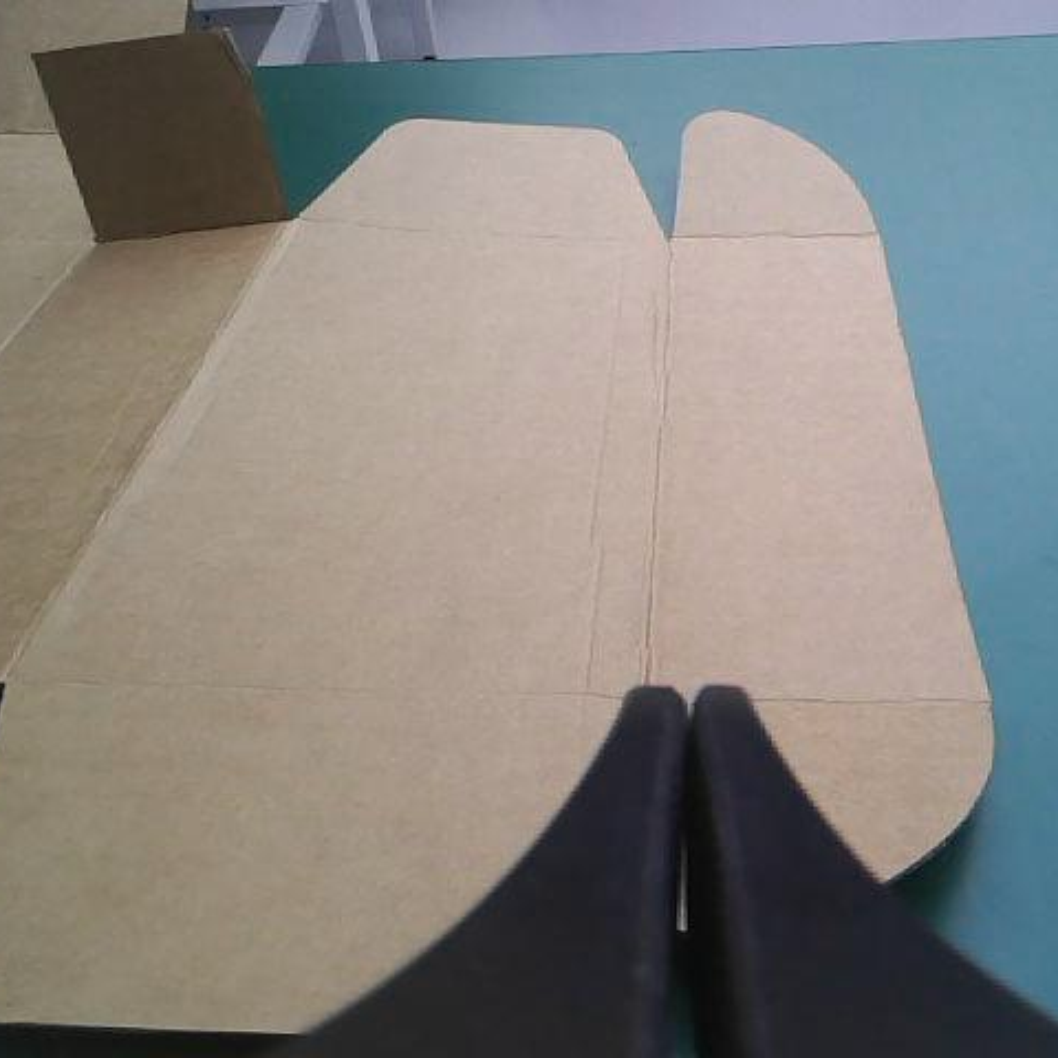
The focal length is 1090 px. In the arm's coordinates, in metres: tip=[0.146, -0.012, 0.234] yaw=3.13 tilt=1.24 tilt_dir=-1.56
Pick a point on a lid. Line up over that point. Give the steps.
Lid: at (415, 483)
Spot straight below the gripper: below the image
Gap right in the image ~ -0.101 m
Gap up in the image ~ 0.220 m
Image right, in the arm's axes = (cos(yaw), sin(yaw)) = (cos(3.13), sin(3.13)) = (-1.000, 0.012)
Image up, in the arm's axes = (-sin(yaw), cos(yaw)) = (-0.012, -1.000)
Move = gap right * image right + gap up * image up = -0.101 * (-1.000, 0.012) + 0.220 * (-0.012, -1.000) = (0.098, -0.221) m
New position = tip + move = (0.146, -0.012) + (0.098, -0.221) = (0.244, -0.233) m
Length of the move = sqrt(0.098**2 + (-0.221)**2) = 0.242 m
Lined up already (within 0.02 m)? 0.242 >= 0.02, so no
